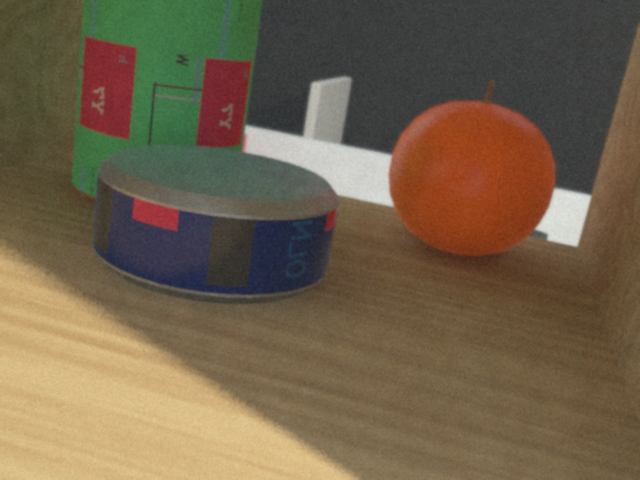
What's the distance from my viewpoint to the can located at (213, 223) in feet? 0.7
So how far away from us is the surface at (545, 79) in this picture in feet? 9.4
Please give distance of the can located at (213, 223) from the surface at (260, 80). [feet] 10.8
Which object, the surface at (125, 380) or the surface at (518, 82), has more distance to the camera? surface at (518, 82)
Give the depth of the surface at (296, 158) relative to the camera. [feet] 4.5
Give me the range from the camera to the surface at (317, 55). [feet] 10.7
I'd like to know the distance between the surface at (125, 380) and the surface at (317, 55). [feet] 10.5
